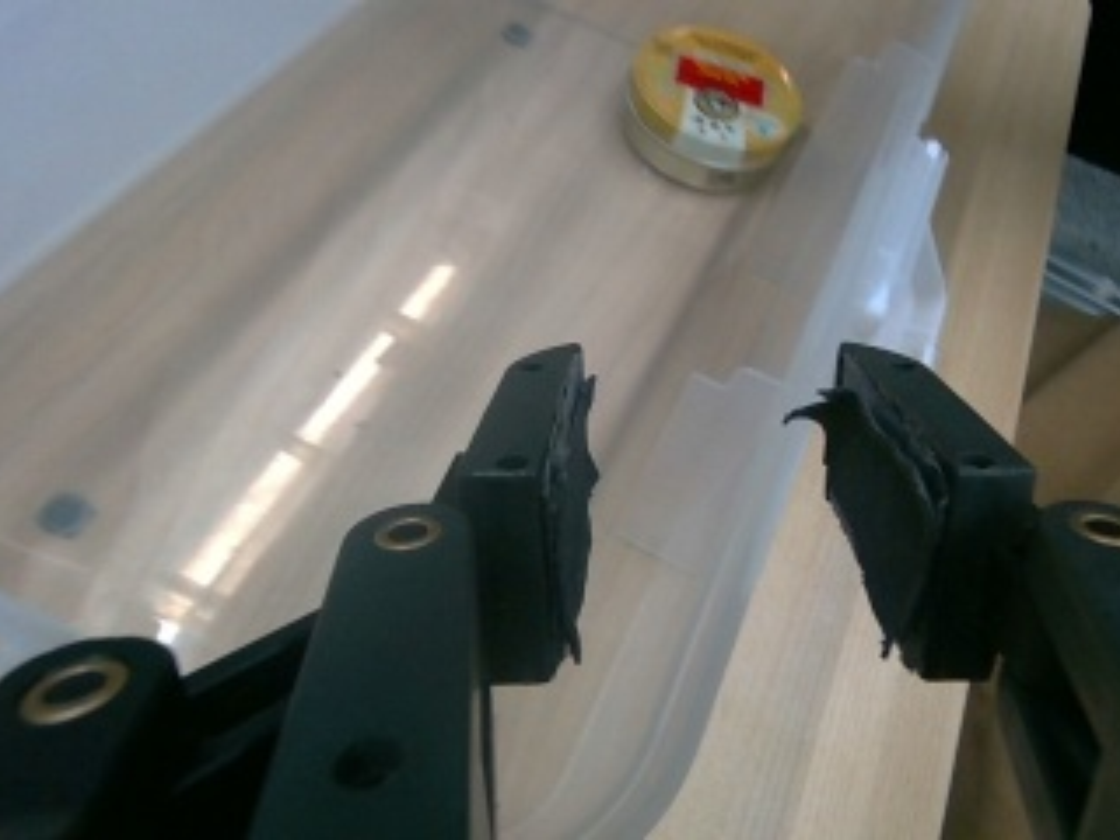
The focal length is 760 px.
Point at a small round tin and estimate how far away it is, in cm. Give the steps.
Location: (712, 103)
Edge pixels: (631, 69), (784, 146)
Span in the image = √((784 - 631)² + (146 - 69)²) = 171 px
Real span ≈ 6.6 cm
Distance = focal length × real span / span in the image = 760 × 6.6 / 171 = 29.3 cm
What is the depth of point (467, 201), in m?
0.277
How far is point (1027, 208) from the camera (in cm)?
34.4
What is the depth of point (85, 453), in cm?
20.7
